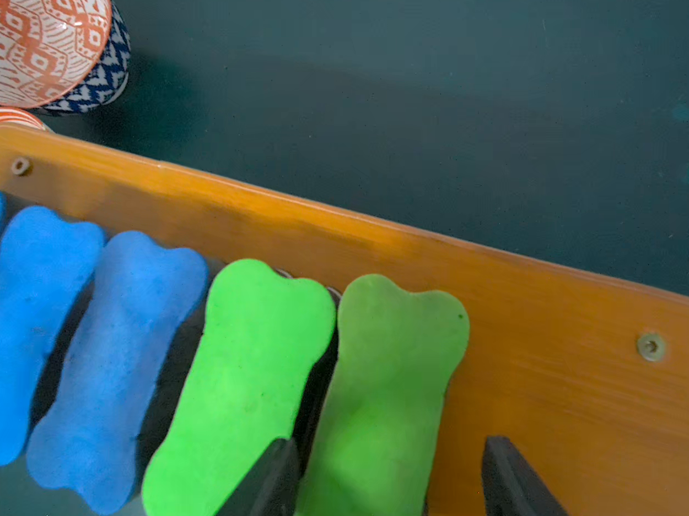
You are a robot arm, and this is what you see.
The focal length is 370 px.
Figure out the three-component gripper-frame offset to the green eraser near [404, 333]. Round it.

0 cm to the right; 3 cm up; 2 cm forward

